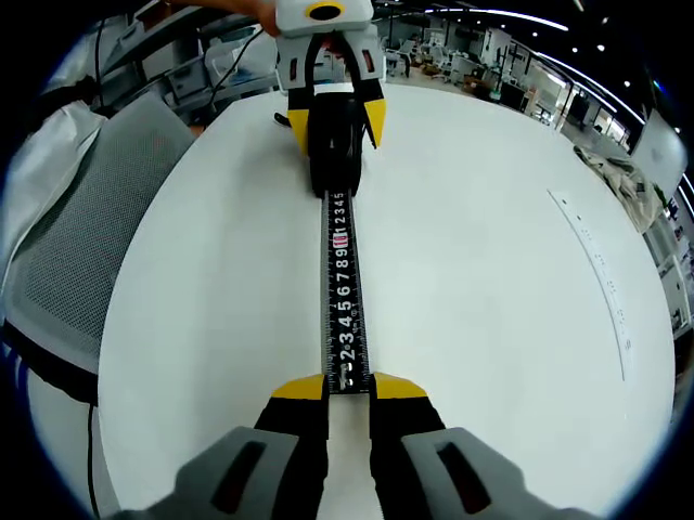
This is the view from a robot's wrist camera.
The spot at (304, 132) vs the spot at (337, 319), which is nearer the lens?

the spot at (337, 319)

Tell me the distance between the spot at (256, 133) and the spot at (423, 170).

~25.6 centimetres

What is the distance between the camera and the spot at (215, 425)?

~10.5 centimetres

